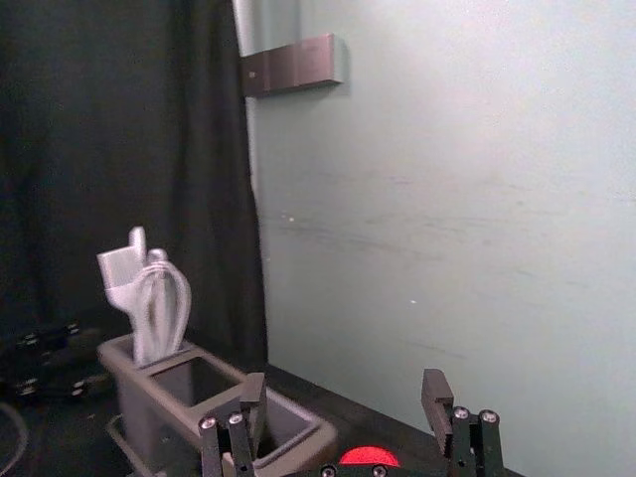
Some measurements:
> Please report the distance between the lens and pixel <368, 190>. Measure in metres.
0.803 m
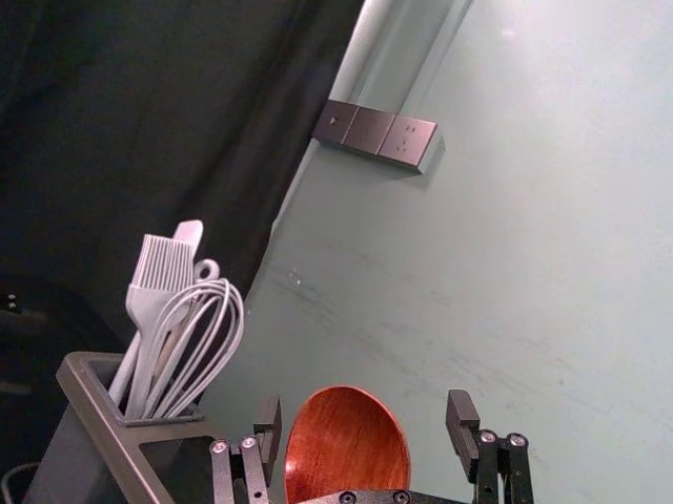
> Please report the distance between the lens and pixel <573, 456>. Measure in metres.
0.570 m
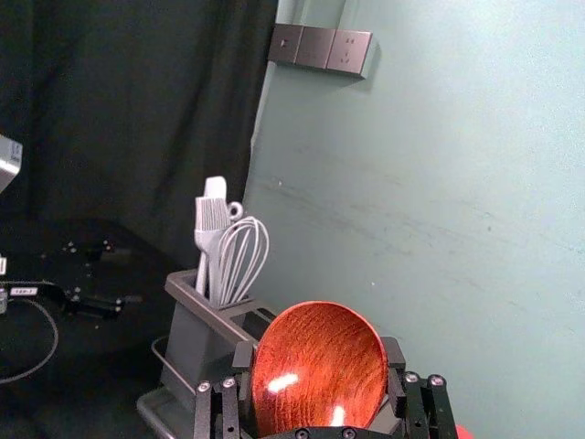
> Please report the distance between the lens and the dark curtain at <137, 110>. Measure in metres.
0.813 m
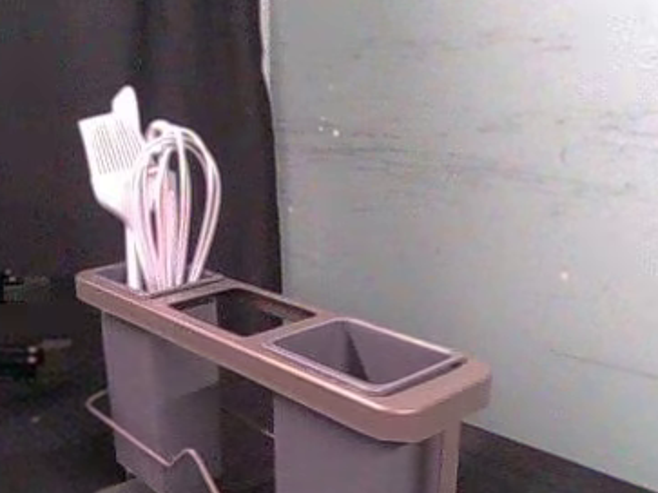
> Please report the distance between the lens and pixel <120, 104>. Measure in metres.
0.414 m
